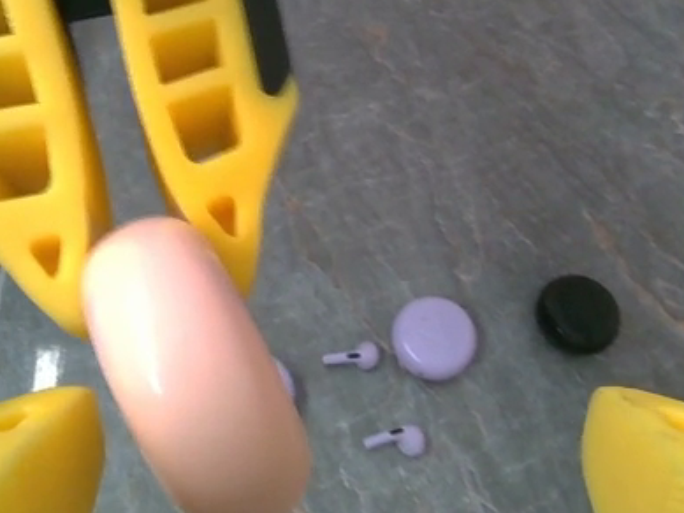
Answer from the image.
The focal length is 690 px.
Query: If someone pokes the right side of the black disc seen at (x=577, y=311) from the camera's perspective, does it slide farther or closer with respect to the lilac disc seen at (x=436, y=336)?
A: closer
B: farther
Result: A
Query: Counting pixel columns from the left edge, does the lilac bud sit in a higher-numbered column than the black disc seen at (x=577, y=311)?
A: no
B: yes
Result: A
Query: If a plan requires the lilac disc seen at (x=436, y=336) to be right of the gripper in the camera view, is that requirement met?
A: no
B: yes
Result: B
